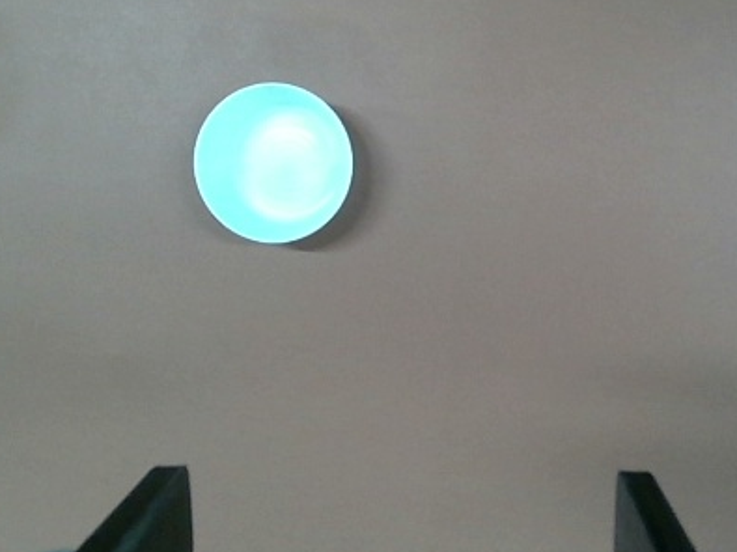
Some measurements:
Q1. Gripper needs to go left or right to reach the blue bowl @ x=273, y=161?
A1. Left.

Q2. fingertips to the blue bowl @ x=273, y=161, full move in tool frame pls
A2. Left by 13.2 centimetres; up by 6.2 centimetres; forward by 42.2 centimetres.

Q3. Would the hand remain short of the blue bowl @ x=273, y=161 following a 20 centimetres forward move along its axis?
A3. Yes.

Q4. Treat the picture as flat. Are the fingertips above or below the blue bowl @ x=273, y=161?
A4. Below.

